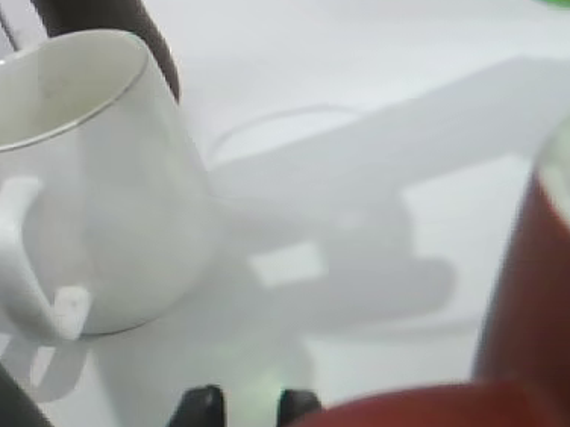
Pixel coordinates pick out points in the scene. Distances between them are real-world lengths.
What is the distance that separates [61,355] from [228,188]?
10.6 centimetres

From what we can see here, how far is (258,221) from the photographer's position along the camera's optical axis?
12.18 inches

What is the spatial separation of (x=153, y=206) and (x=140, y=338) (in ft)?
0.166

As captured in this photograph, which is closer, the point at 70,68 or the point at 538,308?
the point at 538,308

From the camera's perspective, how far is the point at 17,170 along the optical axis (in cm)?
23.0

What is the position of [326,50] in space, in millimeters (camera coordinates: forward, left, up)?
(417, -23, 89)

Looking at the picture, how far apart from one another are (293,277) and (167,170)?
2.43 inches

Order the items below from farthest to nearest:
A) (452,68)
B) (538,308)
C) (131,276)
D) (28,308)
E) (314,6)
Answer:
1. (314,6)
2. (452,68)
3. (131,276)
4. (28,308)
5. (538,308)

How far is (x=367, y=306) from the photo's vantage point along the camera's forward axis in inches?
10.16

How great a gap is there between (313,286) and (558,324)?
19.9 centimetres

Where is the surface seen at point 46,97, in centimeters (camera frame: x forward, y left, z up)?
(29.2, 9.4, 4.6)

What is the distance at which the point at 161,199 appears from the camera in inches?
10.21

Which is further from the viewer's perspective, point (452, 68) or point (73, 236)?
point (452, 68)

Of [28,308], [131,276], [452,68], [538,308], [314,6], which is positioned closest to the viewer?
[538,308]

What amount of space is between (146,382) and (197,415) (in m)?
0.156

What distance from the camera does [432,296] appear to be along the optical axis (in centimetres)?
25.6

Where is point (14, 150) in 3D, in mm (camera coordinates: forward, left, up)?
(228, 84, 20)

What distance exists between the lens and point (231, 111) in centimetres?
38.9

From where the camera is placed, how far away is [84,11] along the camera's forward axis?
13.87 inches

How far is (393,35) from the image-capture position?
411mm

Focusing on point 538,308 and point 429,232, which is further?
point 429,232

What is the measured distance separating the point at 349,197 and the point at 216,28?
214mm

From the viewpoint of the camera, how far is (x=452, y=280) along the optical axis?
0.260m
